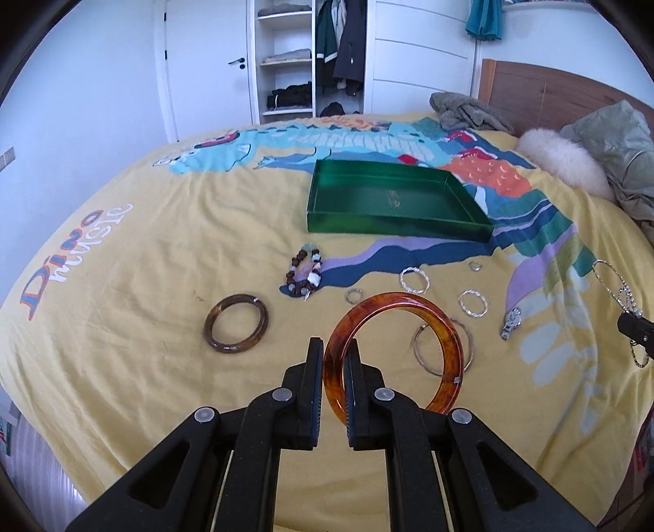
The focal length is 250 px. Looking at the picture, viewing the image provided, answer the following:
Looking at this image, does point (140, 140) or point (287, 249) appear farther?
point (140, 140)

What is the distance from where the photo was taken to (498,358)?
224 mm

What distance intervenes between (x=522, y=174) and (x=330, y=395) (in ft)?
2.147

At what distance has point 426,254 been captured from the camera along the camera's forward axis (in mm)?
339

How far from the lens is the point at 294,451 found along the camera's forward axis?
0.172m

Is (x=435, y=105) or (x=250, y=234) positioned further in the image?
(x=435, y=105)

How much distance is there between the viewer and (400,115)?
1.116 m

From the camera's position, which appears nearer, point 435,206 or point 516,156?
point 435,206

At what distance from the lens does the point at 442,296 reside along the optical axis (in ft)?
0.939

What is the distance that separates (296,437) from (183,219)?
0.456m

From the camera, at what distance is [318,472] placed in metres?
0.160

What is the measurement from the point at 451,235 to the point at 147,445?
18.68 inches

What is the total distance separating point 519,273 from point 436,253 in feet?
0.449

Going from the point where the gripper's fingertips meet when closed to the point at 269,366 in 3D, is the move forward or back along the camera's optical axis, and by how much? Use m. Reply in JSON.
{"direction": "forward", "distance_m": 0.098}

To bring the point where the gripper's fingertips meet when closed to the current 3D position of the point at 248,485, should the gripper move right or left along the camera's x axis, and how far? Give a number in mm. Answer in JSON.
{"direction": "left", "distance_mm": 18}

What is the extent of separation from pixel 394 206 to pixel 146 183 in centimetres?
69.3

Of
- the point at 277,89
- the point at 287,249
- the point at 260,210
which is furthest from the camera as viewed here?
the point at 277,89

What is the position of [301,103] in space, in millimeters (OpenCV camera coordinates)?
(-217, -1222, 1438)

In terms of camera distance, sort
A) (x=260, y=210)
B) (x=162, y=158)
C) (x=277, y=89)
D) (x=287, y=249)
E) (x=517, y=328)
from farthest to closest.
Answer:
(x=277, y=89)
(x=162, y=158)
(x=260, y=210)
(x=287, y=249)
(x=517, y=328)

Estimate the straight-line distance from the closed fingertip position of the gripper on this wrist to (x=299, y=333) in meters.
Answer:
0.132

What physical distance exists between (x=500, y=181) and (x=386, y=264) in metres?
0.424

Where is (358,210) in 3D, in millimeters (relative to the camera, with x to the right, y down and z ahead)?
(43, -113, 406)

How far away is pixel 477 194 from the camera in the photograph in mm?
440

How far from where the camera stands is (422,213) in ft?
1.346

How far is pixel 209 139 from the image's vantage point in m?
0.881

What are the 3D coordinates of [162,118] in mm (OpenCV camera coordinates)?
(-1673, -1572, 1673)

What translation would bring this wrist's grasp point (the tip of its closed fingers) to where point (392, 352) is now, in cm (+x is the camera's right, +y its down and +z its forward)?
(5.9, 3.8, 10.8)
